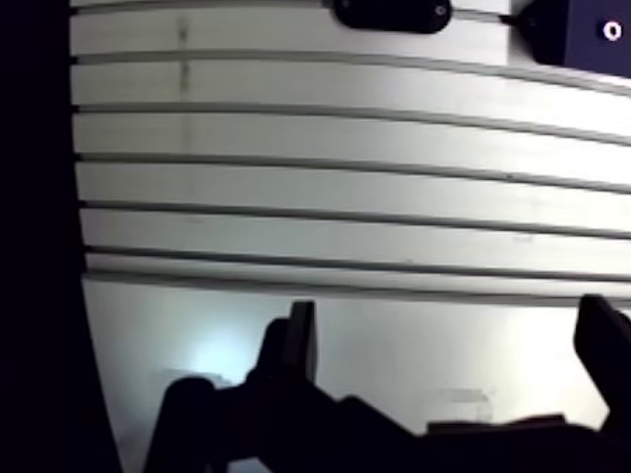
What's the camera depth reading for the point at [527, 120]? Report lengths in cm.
47.2 cm.
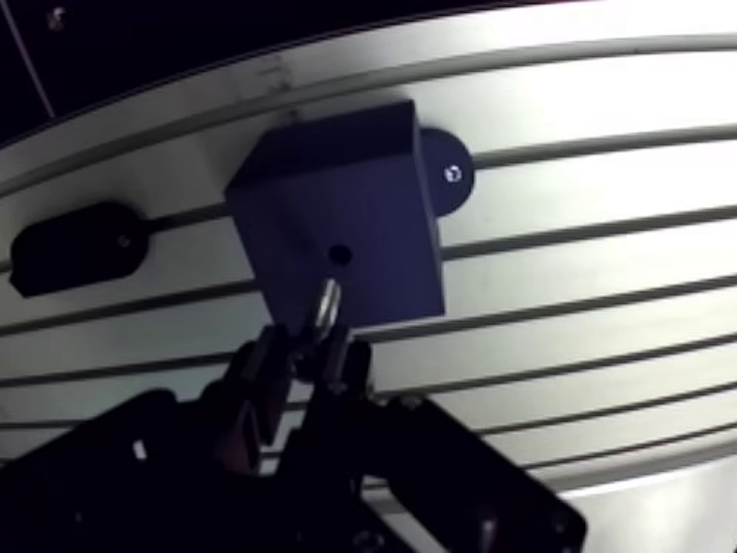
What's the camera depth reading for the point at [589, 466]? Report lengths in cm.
40.3 cm.
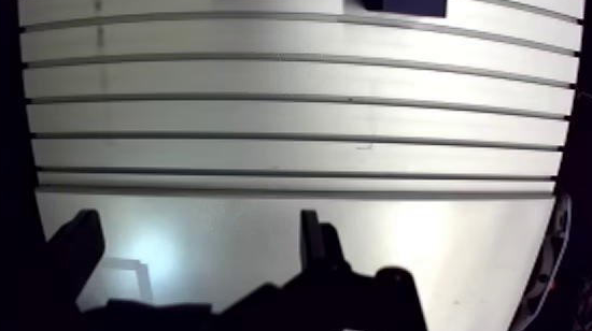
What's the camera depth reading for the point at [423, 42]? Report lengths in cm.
48.6 cm.
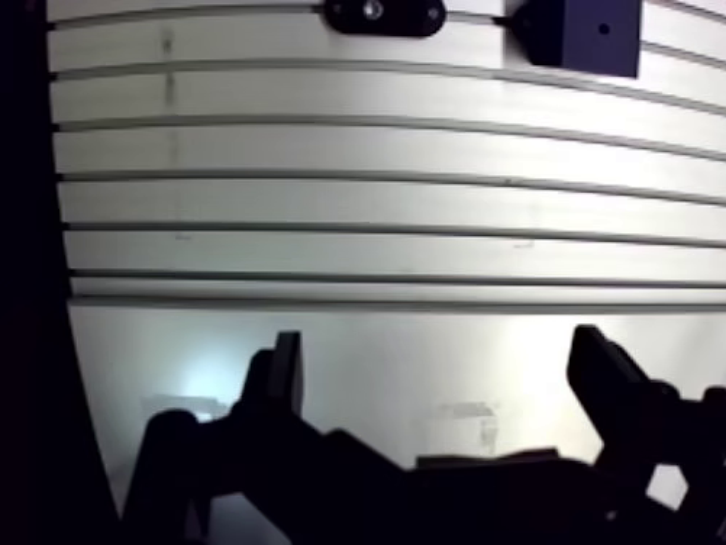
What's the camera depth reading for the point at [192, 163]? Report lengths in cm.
48.4 cm.
